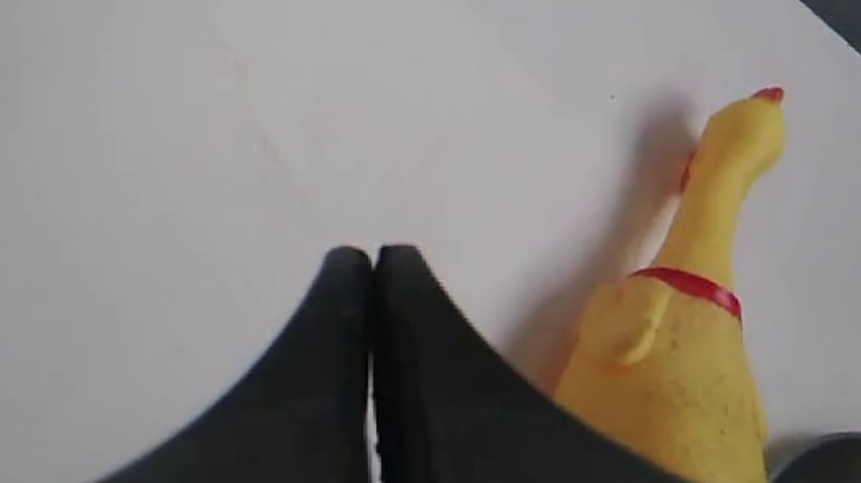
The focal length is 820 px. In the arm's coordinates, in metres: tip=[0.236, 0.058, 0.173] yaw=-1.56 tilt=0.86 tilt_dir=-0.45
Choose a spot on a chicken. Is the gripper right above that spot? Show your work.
Chicken: at (685, 342)
Going straight down, the gripper lands at: (104, 409)
Offset right in the image ≈ 0.215 m
Offset up in the image ≈ 0.028 m
Image right, in the arm's axes = (cos(yaw), sin(yaw)) = (cos(-1.56), sin(-1.56)) = (0.011, -1.000)
Image up, in the arm's axes = (-sin(yaw), cos(yaw)) = (1.000, 0.011)
Move = offset right × image right + offset up × image up = 0.215 × (0.011, -1.000) + 0.028 × (1.000, 0.011) = (0.030, -0.215) m
Goal = tip + move = (0.236, 0.058) + (0.030, -0.215) = (0.266, -0.157) m
Length of the move = √(0.030² + (-0.215)²) = 0.217 m
Lined up (within 0.02 m)? 0.217 ≥ 0.02, so no
